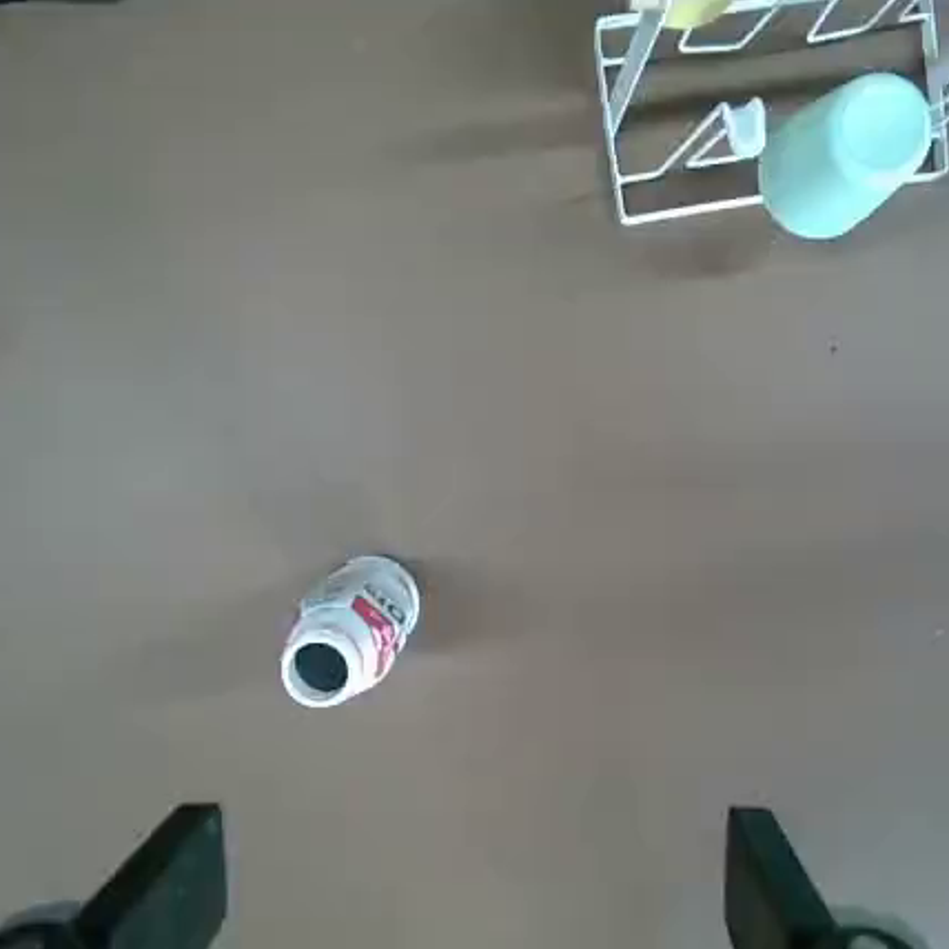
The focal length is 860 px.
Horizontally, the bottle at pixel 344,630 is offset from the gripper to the left.
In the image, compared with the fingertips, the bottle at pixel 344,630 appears higher.
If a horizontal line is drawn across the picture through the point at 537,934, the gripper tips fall above it.
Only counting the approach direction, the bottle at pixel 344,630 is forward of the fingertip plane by 27.5 centimetres.
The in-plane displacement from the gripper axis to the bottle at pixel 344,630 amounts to 8.8 centimetres to the left and 3.0 centimetres down.
